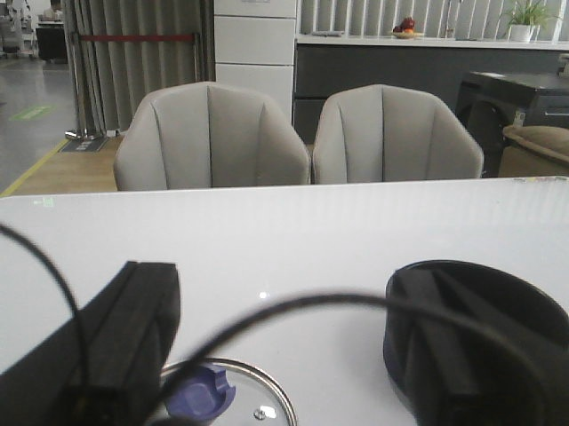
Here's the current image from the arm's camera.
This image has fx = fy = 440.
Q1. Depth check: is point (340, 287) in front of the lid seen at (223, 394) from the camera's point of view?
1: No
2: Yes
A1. 1

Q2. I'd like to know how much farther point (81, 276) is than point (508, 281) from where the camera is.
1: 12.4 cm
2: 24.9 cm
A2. 1

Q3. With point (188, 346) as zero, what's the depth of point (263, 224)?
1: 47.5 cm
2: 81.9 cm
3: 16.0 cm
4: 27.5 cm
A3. 4

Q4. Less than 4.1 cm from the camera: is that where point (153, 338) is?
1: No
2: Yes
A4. 1

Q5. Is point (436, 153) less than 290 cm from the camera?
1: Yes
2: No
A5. 1

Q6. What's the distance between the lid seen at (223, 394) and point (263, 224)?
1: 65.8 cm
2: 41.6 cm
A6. 2

